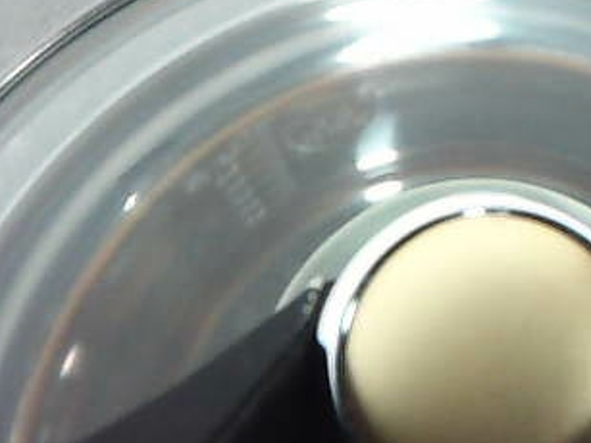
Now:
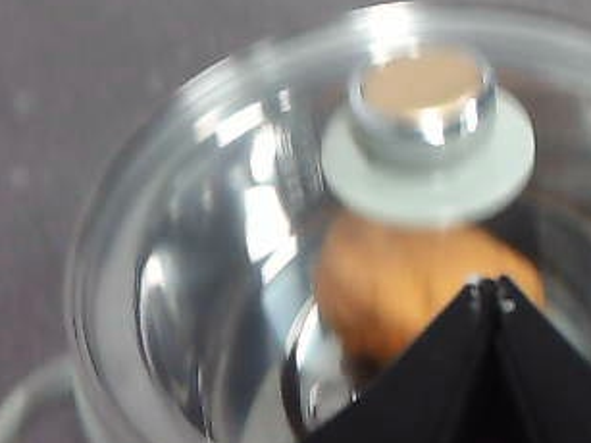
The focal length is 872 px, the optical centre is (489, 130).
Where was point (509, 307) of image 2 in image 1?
on the gripper
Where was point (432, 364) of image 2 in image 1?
on the gripper
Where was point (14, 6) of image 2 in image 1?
out of view
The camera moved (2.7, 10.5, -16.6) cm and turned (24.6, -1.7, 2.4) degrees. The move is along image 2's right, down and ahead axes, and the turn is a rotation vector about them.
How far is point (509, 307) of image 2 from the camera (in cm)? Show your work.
In image 1: it moves with the camera, so can't triangulate
Depth: about 11.8 cm
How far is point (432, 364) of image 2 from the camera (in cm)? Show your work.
In image 1: it moves with the camera, so can't triangulate
Depth: about 10.0 cm
